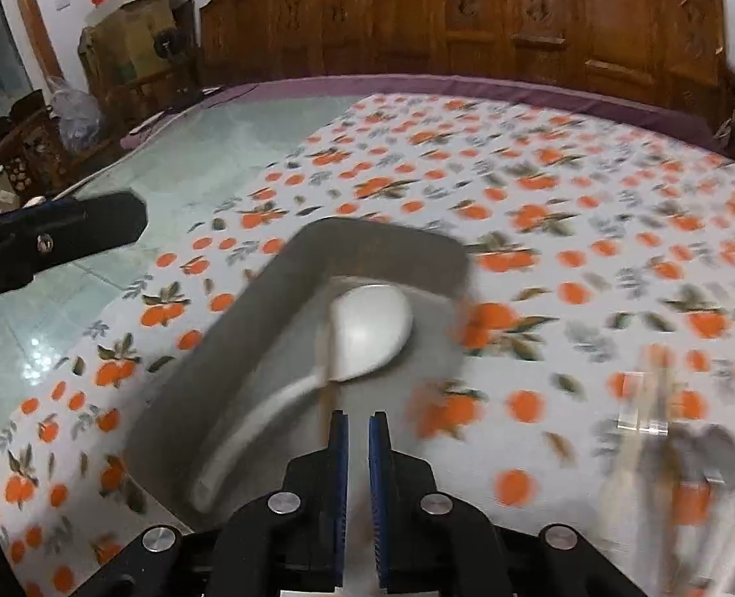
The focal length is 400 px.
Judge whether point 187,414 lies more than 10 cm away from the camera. Yes.
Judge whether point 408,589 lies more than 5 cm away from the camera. Yes.
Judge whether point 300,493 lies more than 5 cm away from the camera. Yes.
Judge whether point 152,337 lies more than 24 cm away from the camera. Yes.
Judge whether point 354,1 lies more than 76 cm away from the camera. Yes.
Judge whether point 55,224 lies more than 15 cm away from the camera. No.
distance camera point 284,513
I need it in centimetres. Close to 7.2 cm.
